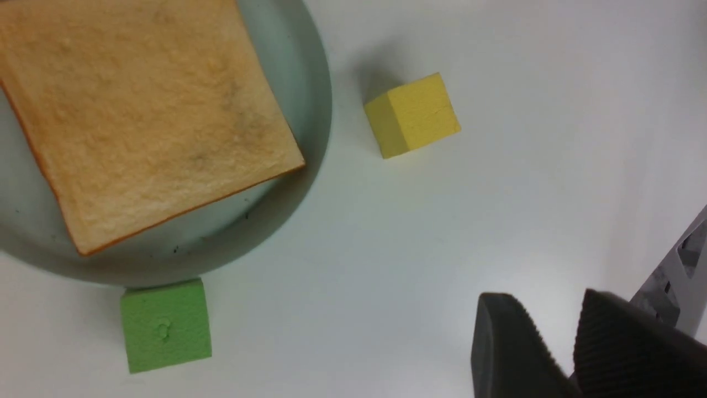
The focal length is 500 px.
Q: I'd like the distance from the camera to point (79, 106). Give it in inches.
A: 9.0
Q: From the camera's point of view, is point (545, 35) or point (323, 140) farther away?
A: point (545, 35)
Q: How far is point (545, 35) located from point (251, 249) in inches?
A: 9.9
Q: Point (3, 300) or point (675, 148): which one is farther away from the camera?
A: point (675, 148)
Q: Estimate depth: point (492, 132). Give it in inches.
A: 12.9
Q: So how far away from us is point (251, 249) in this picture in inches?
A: 9.7
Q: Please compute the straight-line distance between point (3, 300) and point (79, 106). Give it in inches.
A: 3.8
